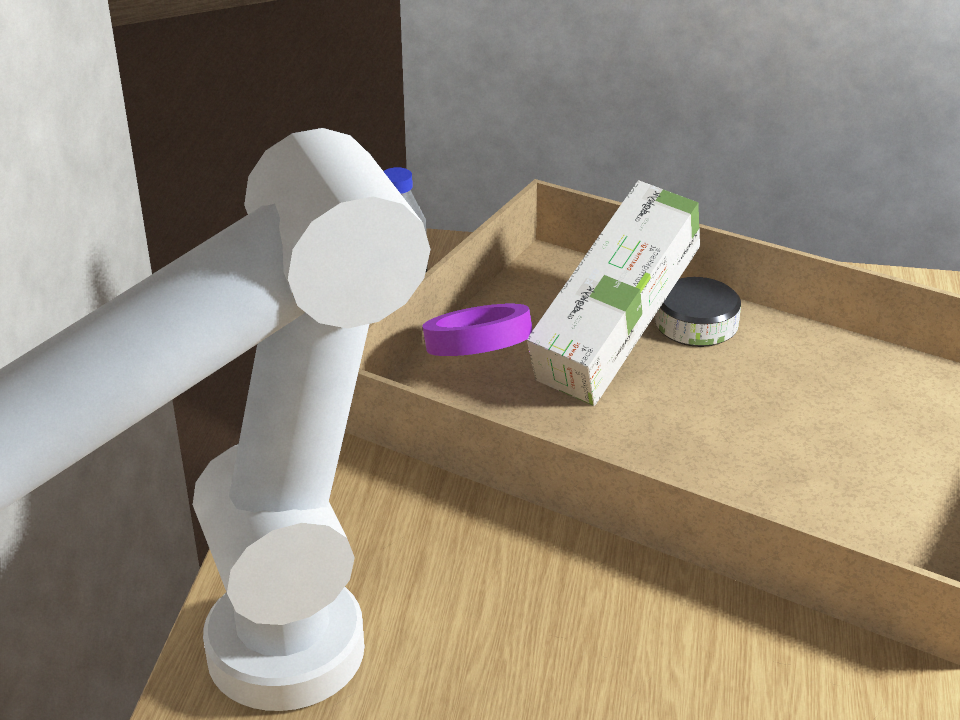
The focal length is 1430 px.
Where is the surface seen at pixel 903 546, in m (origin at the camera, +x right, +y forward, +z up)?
(0.356, 1.204, -0.157)

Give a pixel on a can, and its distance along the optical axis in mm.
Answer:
[699, 312], 1432 mm

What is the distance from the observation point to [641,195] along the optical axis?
1410 millimetres

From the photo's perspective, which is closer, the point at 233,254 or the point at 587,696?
the point at 233,254

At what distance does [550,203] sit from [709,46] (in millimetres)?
353

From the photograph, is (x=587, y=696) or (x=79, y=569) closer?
(x=587, y=696)

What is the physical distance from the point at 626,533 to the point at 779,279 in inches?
15.57

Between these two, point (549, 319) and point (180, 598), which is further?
point (180, 598)

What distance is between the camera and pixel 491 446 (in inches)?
49.05

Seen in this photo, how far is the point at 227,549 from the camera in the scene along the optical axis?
3.242ft

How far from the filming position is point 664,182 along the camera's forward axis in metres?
1.89

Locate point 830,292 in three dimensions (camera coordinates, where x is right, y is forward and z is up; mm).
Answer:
(356, 1455, 68)

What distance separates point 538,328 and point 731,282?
276 mm

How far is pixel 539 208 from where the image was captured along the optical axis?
1593mm

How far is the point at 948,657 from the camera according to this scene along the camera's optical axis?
3.616 ft

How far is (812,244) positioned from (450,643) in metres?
0.99

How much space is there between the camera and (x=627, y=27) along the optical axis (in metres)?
1.77

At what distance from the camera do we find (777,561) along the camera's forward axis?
114.3cm
